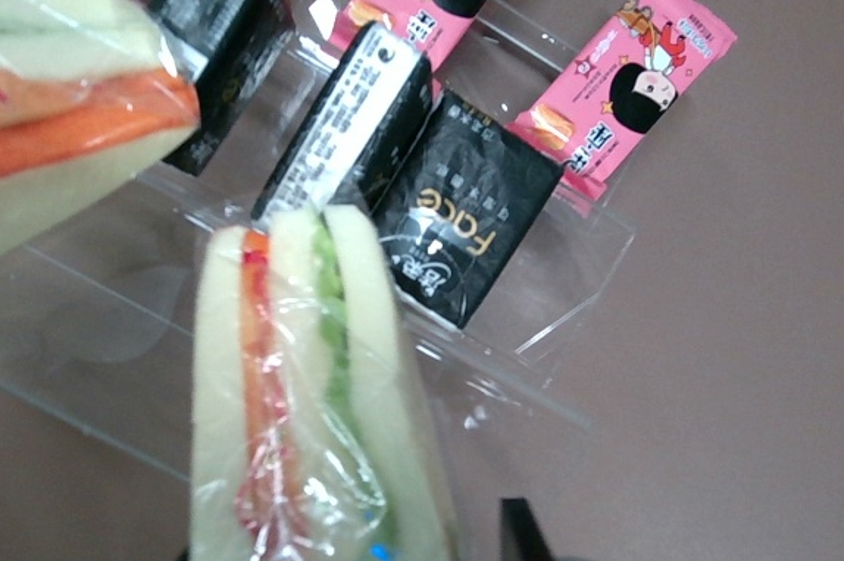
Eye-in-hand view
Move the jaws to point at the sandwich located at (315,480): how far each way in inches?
Left: 0.4 in and up: 1.0 in.
